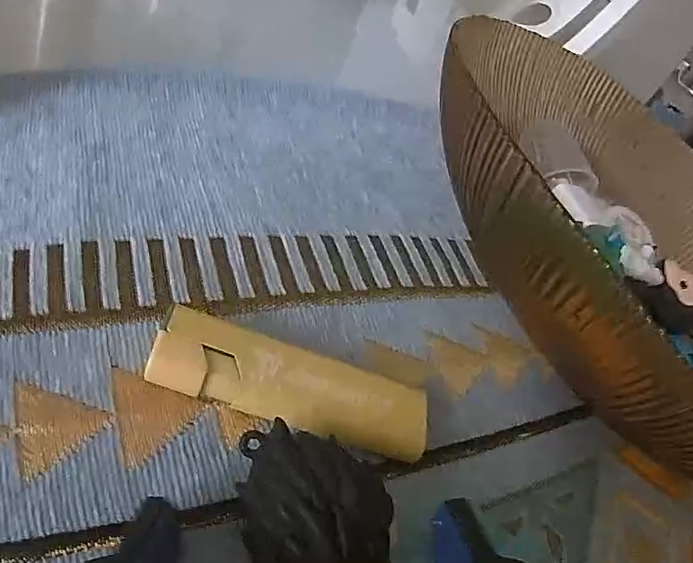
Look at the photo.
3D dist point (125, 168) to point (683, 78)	4.32m.
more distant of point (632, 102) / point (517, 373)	Point (632, 102).
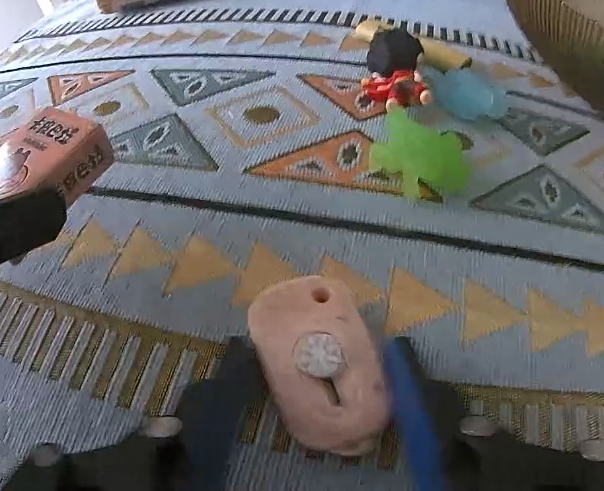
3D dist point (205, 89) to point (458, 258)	0.17m.
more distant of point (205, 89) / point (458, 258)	Point (205, 89).
